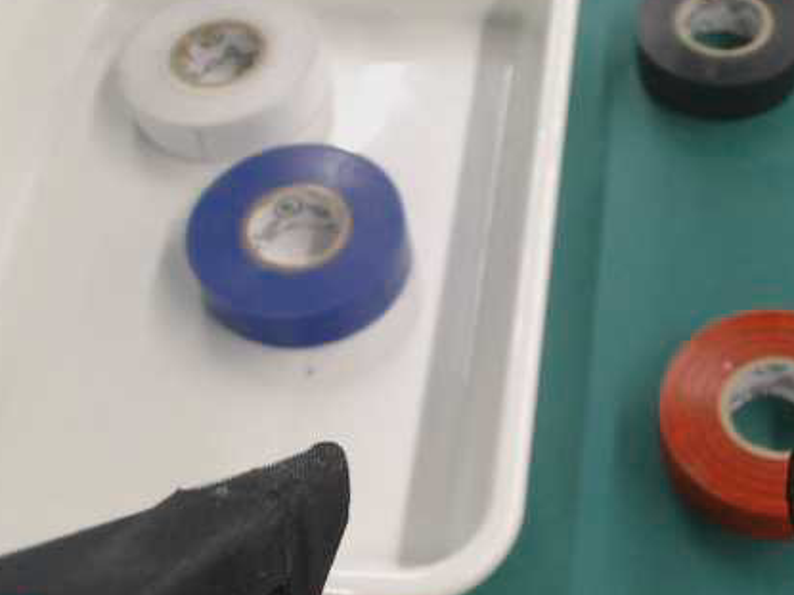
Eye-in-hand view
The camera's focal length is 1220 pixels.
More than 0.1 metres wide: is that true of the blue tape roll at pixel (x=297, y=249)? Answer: no
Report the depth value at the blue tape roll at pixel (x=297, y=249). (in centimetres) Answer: 43.1 centimetres
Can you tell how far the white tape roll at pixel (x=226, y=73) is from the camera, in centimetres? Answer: 46.9 centimetres
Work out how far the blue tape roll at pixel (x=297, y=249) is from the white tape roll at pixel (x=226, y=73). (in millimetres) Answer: 90 millimetres
